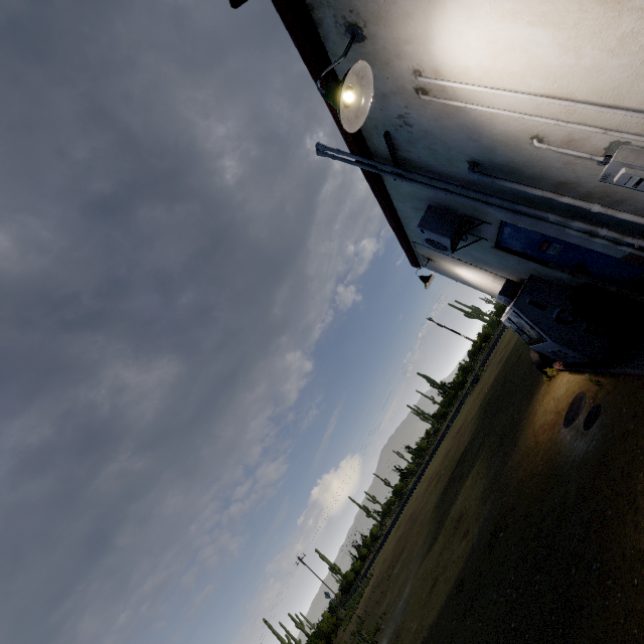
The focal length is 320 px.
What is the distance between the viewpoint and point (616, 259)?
155 inches

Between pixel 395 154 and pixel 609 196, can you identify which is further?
pixel 395 154

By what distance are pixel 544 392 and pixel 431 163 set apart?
6.64m

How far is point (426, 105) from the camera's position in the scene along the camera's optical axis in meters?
2.95

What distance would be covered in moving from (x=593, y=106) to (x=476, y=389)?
87.6ft

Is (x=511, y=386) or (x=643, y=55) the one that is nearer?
(x=643, y=55)

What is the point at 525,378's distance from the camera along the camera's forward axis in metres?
11.3

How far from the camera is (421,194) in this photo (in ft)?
15.8

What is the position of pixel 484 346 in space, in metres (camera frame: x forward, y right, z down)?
(39.44, 19.90, 3.02)

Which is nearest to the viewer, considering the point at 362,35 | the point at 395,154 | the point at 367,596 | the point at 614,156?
the point at 614,156

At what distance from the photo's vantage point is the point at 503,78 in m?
2.31

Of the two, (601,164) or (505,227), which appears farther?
(505,227)

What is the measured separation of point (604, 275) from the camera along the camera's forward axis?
177 inches

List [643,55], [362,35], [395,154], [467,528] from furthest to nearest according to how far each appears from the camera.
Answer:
[467,528]
[395,154]
[362,35]
[643,55]

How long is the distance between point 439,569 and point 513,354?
38.3ft

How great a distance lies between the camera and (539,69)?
6.93 ft

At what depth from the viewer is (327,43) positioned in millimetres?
2842

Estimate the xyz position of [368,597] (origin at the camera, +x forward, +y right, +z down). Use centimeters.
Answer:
(2050, 298, 1752)

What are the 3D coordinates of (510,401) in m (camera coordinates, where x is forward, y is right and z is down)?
(11.70, 6.86, 2.91)

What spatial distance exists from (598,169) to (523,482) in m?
5.85

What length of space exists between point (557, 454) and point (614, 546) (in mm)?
2538

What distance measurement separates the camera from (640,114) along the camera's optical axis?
2.01 m

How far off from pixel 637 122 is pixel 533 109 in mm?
637
